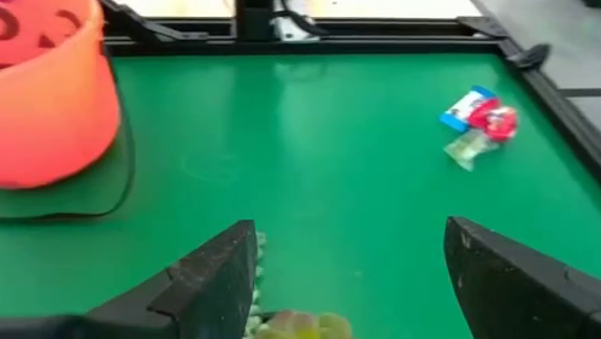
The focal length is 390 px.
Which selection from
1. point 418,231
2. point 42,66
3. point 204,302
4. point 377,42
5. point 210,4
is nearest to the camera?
point 204,302

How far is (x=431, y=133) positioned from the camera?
45.8 centimetres

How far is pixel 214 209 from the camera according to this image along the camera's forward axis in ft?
1.212

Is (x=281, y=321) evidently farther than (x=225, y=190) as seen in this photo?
No

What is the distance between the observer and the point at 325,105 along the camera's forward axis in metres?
0.480

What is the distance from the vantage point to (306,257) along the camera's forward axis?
34.1 cm

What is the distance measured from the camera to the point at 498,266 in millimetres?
77

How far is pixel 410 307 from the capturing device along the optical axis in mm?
317

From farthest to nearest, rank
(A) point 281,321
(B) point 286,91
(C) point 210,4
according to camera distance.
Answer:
(C) point 210,4 → (B) point 286,91 → (A) point 281,321

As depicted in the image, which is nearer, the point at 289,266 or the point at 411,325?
the point at 411,325

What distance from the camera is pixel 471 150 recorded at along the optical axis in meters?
0.426

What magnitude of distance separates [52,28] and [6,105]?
151 millimetres

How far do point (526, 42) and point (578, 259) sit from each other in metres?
2.415

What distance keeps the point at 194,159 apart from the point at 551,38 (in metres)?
2.703

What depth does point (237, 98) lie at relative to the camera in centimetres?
47.9

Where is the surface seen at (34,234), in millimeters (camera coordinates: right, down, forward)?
(-229, 56, 341)

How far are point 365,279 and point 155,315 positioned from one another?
0.291 metres

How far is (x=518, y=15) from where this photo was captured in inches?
100.78

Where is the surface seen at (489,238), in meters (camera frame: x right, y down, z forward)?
(0.043, 0.016, 0.087)

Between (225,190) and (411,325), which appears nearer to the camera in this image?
(411,325)

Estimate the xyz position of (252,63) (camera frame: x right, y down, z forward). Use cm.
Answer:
(-6.4, -14.2, 52.9)

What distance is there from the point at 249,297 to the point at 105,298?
0.259 meters

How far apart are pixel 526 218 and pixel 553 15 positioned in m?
2.883
